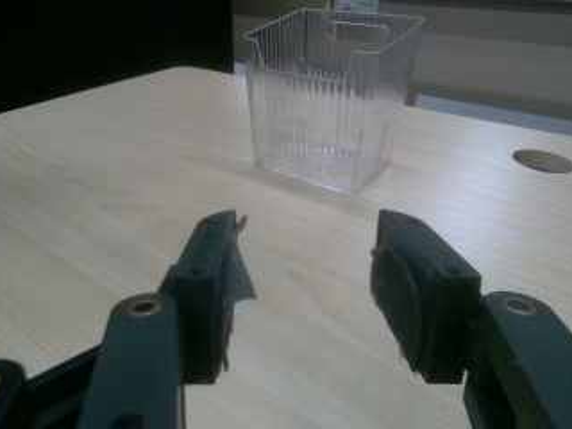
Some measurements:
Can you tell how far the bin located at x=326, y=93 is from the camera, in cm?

around 26.5 cm

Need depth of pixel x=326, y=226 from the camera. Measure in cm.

around 26.7 cm

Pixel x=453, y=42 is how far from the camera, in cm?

around 130.1 cm

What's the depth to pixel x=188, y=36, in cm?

around 105.8 cm

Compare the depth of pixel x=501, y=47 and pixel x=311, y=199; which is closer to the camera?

pixel x=311, y=199

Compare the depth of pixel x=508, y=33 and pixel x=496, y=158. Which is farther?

pixel x=508, y=33

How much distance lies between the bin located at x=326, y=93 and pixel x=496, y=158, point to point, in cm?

around 18.7 cm

